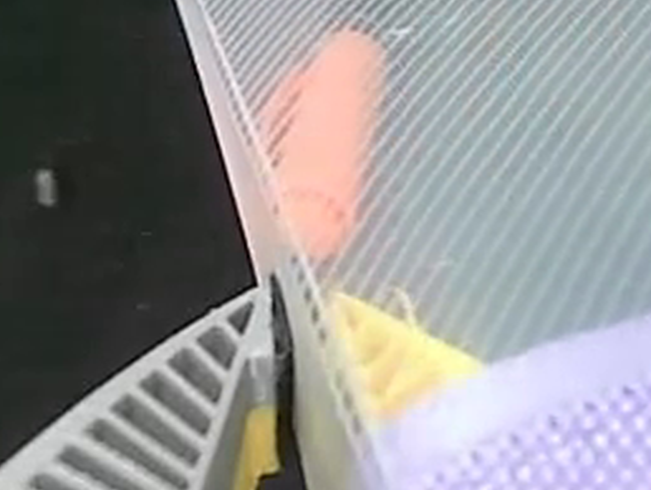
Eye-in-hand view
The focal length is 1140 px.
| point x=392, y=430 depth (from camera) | 96 mm |
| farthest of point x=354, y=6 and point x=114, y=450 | point x=354, y=6 |
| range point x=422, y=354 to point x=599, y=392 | 21 mm |
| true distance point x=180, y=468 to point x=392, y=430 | 20 mm |
